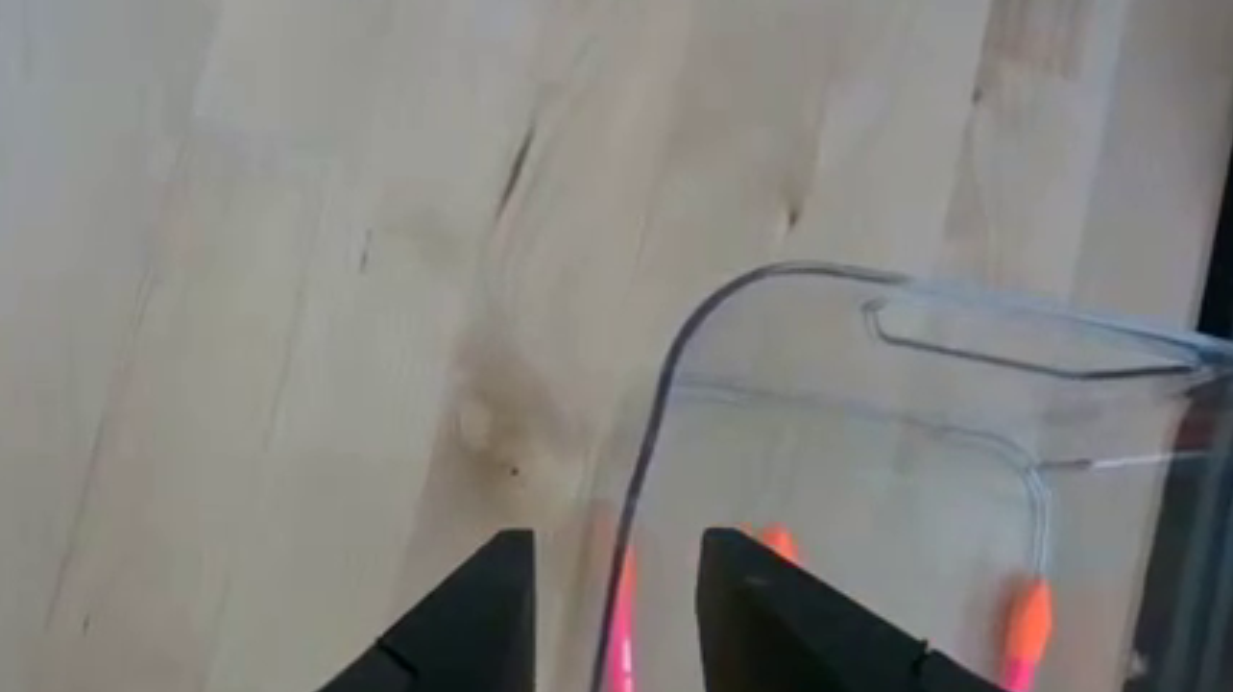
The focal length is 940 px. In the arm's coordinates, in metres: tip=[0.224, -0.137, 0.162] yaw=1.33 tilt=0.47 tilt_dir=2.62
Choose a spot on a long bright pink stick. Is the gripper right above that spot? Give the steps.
Long bright pink stick: at (620, 658)
Where the gripper would land: (484, 551)
Gap right in the picture: about 0.042 m
Gap up in the picture: about -0.033 m
Picture right, in the arm's axes = (cos(yaw), sin(yaw)) = (cos(1.33), sin(1.33)) = (0.238, 0.971)
Picture up, in the arm's axes = (-sin(yaw), cos(yaw)) = (-0.971, 0.238)
Move = gap right * picture right + gap up * picture up = 0.042 * (0.238, 0.971) + (-0.033) * (-0.971, 0.238) = (0.042, 0.033) m
Target = tip + move = (0.224, -0.137) + (0.042, 0.033) = (0.266, -0.104) m
Length of the move = sqrt(0.042^2 + 0.033^2) = 0.053 m
Lined up (within 0.02 m)? 0.053 >= 0.02, so no
